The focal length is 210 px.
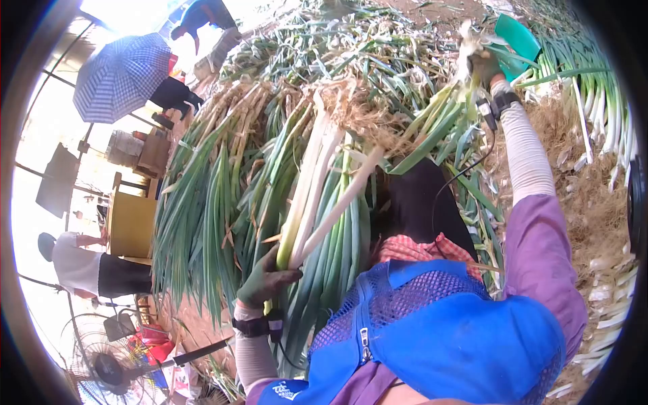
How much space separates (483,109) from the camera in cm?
29.9

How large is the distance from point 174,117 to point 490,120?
328.8 centimetres

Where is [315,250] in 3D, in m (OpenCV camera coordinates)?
(-0.031, 0.104, 0.497)

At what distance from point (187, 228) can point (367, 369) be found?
803 millimetres

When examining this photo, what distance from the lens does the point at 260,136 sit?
90.5 cm

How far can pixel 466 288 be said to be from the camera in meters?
0.22

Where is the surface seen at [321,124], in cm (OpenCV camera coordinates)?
(-1.3, -15.3, 36.0)

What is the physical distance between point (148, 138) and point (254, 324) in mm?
2562

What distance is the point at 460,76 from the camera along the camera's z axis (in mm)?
320

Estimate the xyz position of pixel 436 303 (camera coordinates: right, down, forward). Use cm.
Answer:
(13.4, 11.8, 21.1)

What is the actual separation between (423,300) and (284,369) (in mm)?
382

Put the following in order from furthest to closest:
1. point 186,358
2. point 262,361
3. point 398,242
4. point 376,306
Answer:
point 186,358 → point 398,242 → point 262,361 → point 376,306

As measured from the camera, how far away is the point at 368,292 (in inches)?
13.35

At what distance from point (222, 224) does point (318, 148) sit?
515mm

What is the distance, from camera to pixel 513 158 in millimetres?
252

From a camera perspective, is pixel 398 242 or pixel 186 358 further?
pixel 186 358

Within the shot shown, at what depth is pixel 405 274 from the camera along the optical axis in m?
0.30

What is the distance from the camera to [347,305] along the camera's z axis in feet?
1.08

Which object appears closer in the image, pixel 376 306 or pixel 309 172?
pixel 376 306

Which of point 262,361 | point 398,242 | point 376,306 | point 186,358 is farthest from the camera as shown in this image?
point 186,358

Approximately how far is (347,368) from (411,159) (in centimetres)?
42.5

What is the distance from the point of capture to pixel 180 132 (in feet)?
6.62
